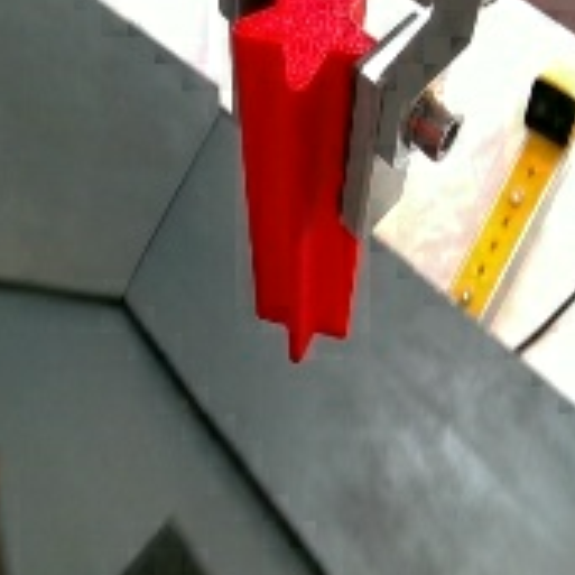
<question>What distance separates the spot at (45, 556) from the camera in inches? Round it. Format: JSON</question>
<answer>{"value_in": 9}</answer>
<question>Am I right that the spot at (95, 45) is closer to the camera than the spot at (509, 405), or not? Format: JSON</question>
<answer>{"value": false}</answer>
<question>How far off is the spot at (95, 45) from the spot at (442, 465) in inches? Round it. Format: JSON</question>
<answer>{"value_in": 15}</answer>
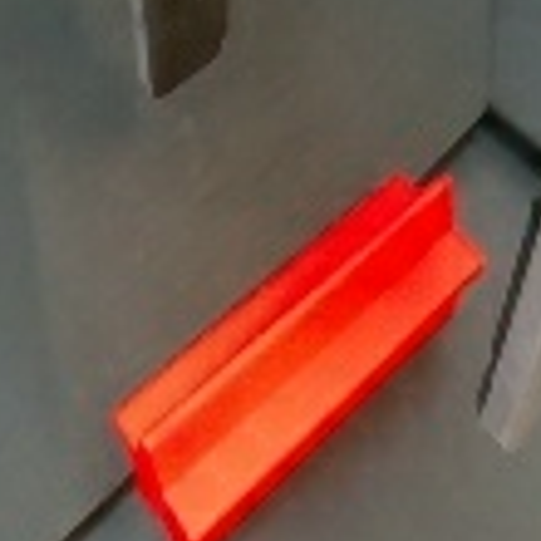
<question>What distance separates the spot at (199, 494) from the camera in inches? Round it. Format: JSON</question>
<answer>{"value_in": 7}</answer>
<question>Am I right that the spot at (86, 22) is closer to the camera than the spot at (523, 7), or not? Format: JSON</question>
<answer>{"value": true}</answer>
<question>How far off is the spot at (36, 125) from the spot at (243, 430) in inches? Round it. Format: JSON</question>
<answer>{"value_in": 3}</answer>
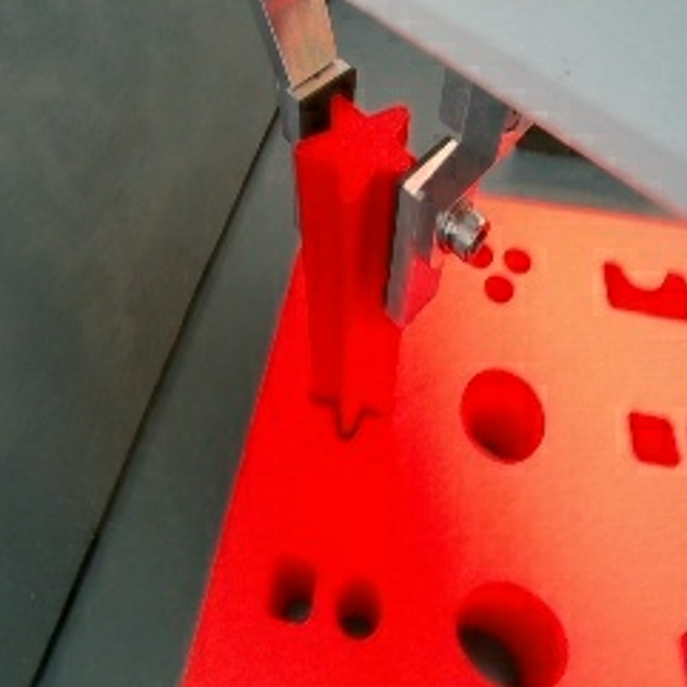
<question>What distance separates the spot at (129, 580) from the camera in inches? Round it. Format: JSON</question>
<answer>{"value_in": 8}</answer>
<question>Am I right that the spot at (269, 181) is closer to the camera than the spot at (135, 383), or not? Format: JSON</question>
<answer>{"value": false}</answer>
<question>How far off is the spot at (617, 659) from the spot at (352, 677) in inches? Round it. Format: JSON</question>
<answer>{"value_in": 4}</answer>
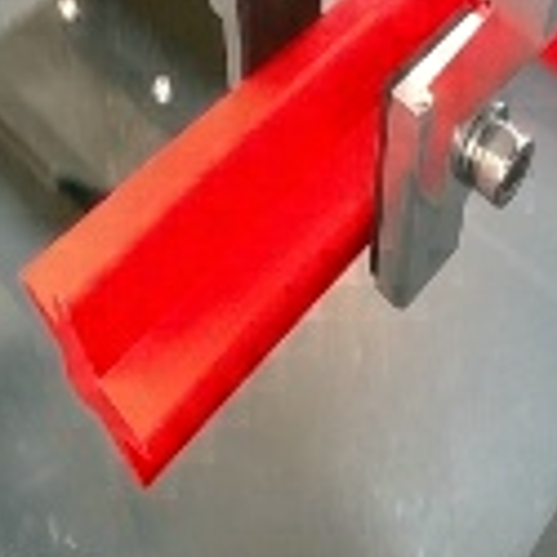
<question>What distance separates the spot at (519, 260) from the camera in inches? Round it. Format: JSON</question>
<answer>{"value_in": 12}</answer>
<question>Am I right that the spot at (483, 291) is closer to the camera than the spot at (162, 122), or not? Format: JSON</question>
<answer>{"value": true}</answer>
<question>How far off is the spot at (140, 60) from the spot at (519, 260) in inches? Round it. Format: JSON</question>
<answer>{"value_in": 8}</answer>
